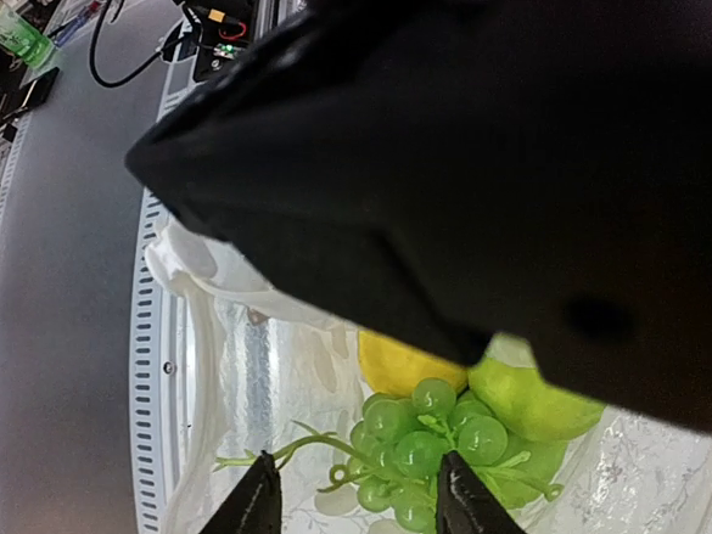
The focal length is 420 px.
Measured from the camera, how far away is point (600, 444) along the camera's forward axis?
9.05 inches

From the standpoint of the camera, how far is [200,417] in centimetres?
30.7

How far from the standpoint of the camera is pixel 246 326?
0.312m

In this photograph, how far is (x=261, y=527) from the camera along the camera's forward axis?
0.073 meters

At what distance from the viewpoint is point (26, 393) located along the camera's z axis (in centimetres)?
37.1

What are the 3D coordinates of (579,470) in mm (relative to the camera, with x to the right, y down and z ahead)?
(151, 138, 229)

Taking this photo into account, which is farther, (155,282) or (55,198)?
(55,198)

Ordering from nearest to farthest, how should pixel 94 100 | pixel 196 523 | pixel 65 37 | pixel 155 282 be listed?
pixel 196 523, pixel 155 282, pixel 94 100, pixel 65 37

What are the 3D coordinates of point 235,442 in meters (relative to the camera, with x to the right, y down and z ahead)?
(-0.094, 0.137, 0.296)

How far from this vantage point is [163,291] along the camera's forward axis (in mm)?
346

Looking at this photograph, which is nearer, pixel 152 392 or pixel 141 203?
pixel 152 392

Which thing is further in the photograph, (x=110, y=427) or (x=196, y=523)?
(x=110, y=427)

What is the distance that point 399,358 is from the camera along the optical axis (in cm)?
19.0

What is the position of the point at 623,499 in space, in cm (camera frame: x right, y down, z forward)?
(18.5, 16.1, 21.4)

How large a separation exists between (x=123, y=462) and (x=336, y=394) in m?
0.226

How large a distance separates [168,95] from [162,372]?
1.010ft

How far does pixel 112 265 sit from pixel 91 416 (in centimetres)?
15.5

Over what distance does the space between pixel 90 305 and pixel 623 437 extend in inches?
19.09

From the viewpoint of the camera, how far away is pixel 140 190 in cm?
38.6

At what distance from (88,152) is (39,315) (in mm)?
211

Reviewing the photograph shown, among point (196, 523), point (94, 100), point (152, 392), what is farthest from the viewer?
point (94, 100)

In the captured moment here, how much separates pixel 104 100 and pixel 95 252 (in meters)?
0.228

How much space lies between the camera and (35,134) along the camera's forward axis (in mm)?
498
